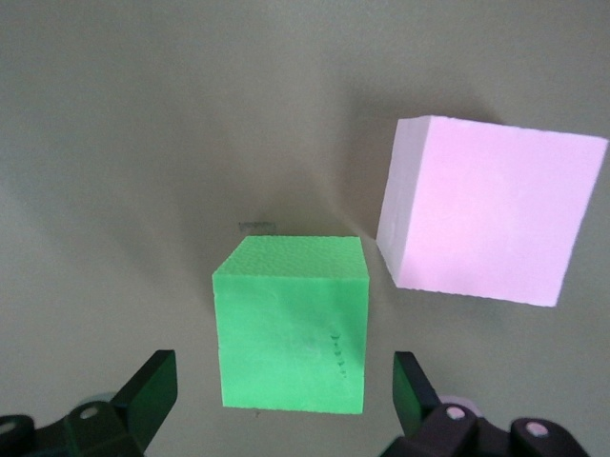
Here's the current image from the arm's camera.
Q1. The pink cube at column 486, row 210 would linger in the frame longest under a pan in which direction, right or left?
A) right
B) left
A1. A

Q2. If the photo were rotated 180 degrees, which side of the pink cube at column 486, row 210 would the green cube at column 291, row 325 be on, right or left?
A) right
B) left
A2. A

